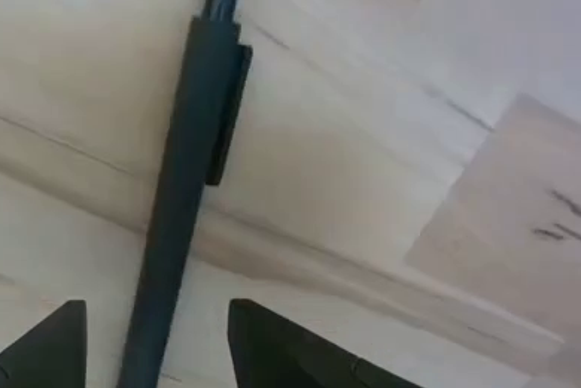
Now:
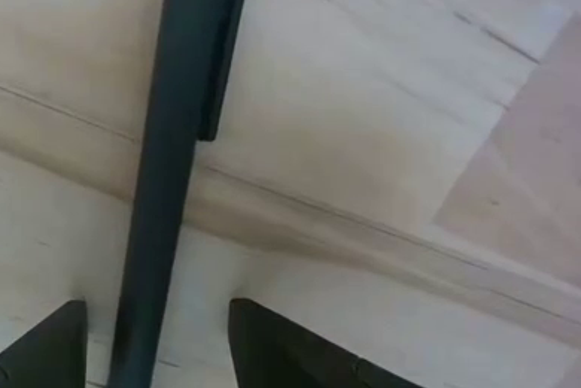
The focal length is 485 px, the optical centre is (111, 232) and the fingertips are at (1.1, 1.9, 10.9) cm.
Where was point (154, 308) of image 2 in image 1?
[162, 322]
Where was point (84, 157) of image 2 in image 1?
[106, 195]
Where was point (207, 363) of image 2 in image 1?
[208, 378]
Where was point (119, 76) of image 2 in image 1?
[139, 127]
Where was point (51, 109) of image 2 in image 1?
[81, 153]
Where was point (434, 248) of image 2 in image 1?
[404, 282]
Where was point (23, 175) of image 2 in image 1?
[50, 208]
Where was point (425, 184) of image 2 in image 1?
[398, 227]
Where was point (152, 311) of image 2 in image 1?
[160, 324]
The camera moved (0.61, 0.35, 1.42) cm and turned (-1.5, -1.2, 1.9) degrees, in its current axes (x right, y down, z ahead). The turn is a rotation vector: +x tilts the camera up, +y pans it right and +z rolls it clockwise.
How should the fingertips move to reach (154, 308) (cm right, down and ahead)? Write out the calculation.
In image 1: (162, 322)
Lens distortion: small
Corrected for the turn = (162, 322) rotated by (1.5, 1.2, -1.9) degrees = (175, 307)
Shift in x = 175 − 154 = 21 px
Pixels from centre = 175 − 111 = 64 px
Depth = (focal length × move right − pixels from centre × move ahead) ÷ shift = (485 × 0.61 − 64 × 1.42) ÷ 21 = (295.85 − 90.88) ÷ 21 = 204.97 ÷ 21 = 9.8 cm
Right of the camera = (x − centre x) × depth ÷ focal length = (154 − 111) × 9.8 ÷ 485 = 0.9 cm
Down from the camera = (y − centre y) × depth ÷ focal length = (308 − 232) × 9.8 ÷ 485 = 1.5 cm
Offset = (right, down, depth) − fingertips = (0.9, 1.5, 9.8) − (1.1, 1.9, 10.9) = (-0.2, -0.4, -1.1) cm
Between the fingers? yes
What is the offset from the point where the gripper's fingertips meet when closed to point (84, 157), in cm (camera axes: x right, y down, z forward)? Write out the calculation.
In image 1: (106, 195)
Lens distortion: small
Corrected for the turn = (106, 195) rotated by (1.5, 1.2, -1.9) degrees = (115, 182)
Shift in x = 115 − 84 = 31 px
Pixels from centre = 115 − 111 = 4 px
Depth = (focal length × move right − pixels from centre × move ahead) ÷ shift = (485 × 0.61 − 4 × 1.42) ÷ 31 = (295.85 − 5.68) ÷ 31 = 290.17 ÷ 31 = 9.4 cm
Right of the camera = (x − centre x) × depth ÷ focal length = (84 − 111) × 9.4 ÷ 485 = -0.5 cm
Down from the camera = (y − centre y) × depth ÷ focal length = (157 − 232) × 9.4 ÷ 485 = -1.5 cm
Offset = (right, down, depth) − fingertips = (-0.5, -1.5, 9.4) − (1.1, 1.9, 10.9) = (-1.6, -3.4, -1.5) cm
Between the fingers? no
